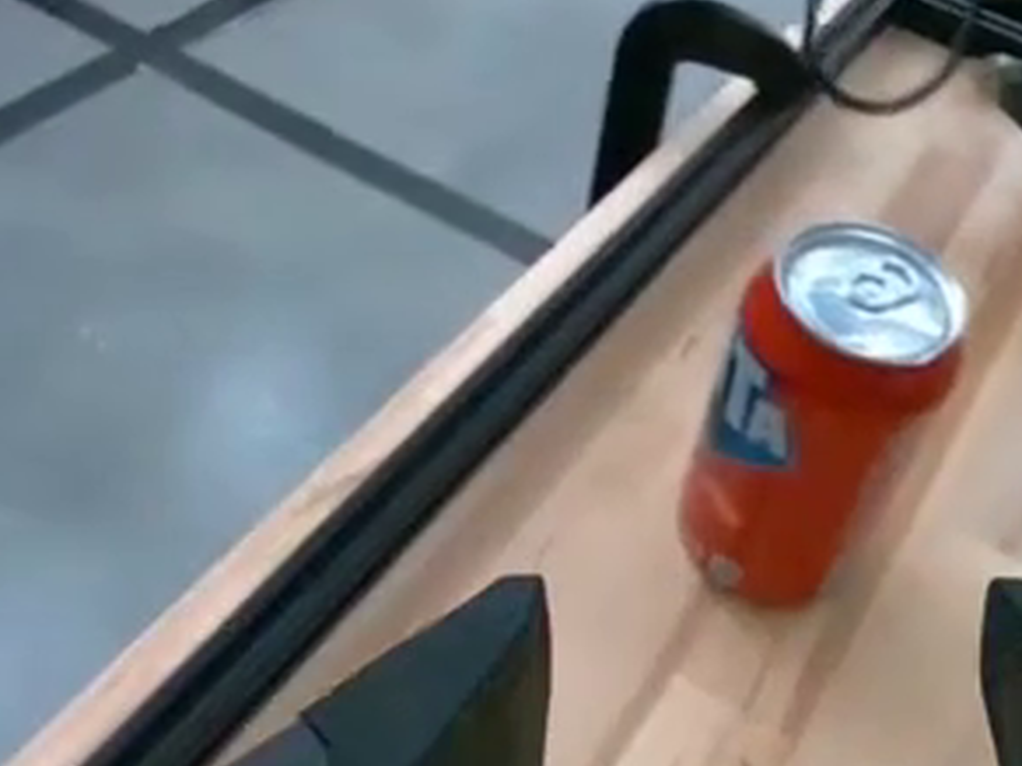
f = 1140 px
1. Before the grasp: does the red can fit within a 3 centimeters grip aperture?
Nope.
2. What's the distance to the red can from the camera position? Tell me briefly.
Depth: 29.7 centimeters.
